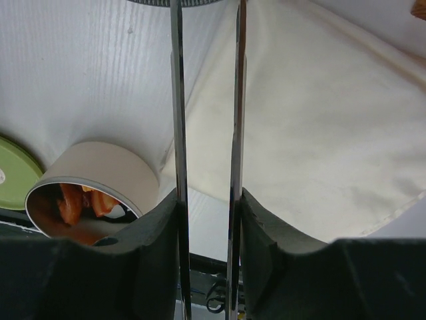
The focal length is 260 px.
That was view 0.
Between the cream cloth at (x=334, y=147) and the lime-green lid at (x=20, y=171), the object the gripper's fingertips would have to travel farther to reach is the lime-green lid.
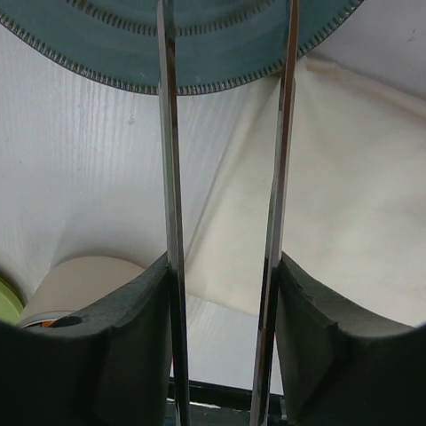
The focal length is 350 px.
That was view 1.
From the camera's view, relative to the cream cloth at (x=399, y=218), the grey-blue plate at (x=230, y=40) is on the left.
